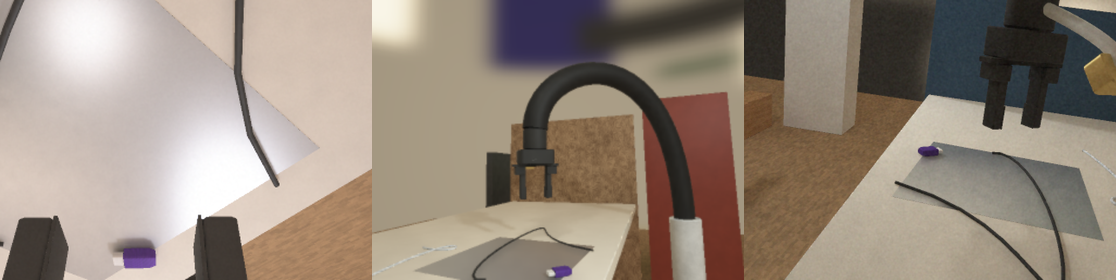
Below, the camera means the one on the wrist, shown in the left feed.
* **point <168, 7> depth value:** 19.1 cm
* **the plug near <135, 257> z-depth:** 32.6 cm
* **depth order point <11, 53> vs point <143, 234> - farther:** point <143, 234>
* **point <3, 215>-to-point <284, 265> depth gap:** 183.7 cm
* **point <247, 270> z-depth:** 214.8 cm
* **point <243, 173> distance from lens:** 27.7 cm
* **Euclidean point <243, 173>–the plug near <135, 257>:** 12.7 cm
